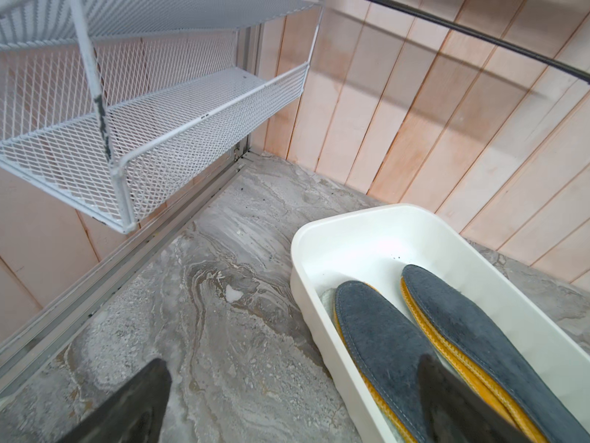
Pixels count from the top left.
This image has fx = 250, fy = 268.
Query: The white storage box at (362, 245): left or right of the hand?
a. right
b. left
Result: a.
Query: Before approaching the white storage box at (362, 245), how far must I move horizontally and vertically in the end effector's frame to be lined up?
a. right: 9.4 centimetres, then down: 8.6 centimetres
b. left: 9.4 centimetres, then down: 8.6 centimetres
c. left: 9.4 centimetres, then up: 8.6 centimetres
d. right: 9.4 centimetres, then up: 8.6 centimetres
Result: a.
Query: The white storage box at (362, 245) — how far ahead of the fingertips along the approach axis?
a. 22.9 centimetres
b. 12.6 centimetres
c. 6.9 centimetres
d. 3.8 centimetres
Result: a.
